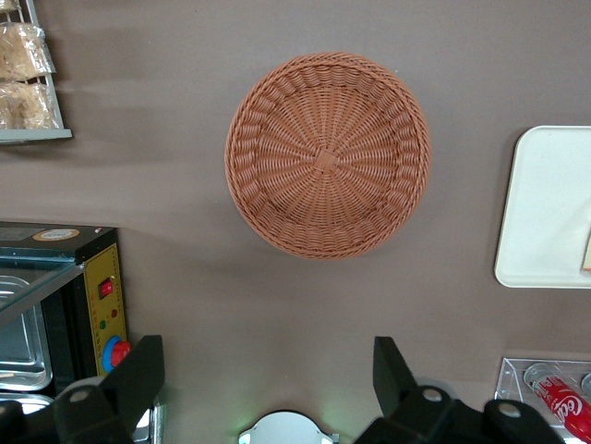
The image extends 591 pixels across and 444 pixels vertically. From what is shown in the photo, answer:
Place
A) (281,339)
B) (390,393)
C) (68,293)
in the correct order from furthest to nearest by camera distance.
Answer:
(281,339) → (68,293) → (390,393)

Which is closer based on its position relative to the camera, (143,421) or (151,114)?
(151,114)

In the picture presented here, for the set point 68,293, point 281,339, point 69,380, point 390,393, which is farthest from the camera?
point 281,339

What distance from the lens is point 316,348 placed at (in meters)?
0.661

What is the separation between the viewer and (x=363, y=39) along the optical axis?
51.7 centimetres

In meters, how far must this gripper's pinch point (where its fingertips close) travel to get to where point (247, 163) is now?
0.416

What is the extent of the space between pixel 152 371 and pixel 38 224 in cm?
60.6

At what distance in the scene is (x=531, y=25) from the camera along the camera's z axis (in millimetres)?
506

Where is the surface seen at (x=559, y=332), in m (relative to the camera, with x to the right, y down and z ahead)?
(0.468, 0.189, 0.638)

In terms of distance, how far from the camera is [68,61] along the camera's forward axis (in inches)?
21.15

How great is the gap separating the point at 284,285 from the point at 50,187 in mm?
425

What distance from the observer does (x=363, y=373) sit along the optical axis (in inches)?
26.52

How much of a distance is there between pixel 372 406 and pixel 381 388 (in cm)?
64.3

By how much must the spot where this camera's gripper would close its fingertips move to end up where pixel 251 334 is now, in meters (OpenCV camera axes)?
(-0.073, 0.145, 0.494)

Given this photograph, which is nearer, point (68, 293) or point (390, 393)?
point (390, 393)

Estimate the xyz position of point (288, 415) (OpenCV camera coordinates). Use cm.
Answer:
(-1.8, 35.9, 67.7)

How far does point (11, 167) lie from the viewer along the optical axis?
58.5 centimetres

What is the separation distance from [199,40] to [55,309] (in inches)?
17.28

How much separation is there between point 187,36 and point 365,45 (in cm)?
26.0

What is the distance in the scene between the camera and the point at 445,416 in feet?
0.312

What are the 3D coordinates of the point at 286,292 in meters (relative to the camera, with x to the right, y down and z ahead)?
(-0.020, 0.116, 0.632)

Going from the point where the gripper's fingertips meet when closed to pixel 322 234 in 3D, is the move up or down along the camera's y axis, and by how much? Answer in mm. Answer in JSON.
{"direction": "up", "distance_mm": 40}

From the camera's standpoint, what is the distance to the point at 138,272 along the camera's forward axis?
62.9cm

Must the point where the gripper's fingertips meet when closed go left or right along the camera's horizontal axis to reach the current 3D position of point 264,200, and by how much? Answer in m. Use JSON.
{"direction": "left", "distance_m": 0.041}

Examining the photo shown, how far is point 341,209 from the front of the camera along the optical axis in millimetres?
571

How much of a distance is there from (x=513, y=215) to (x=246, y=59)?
489 millimetres
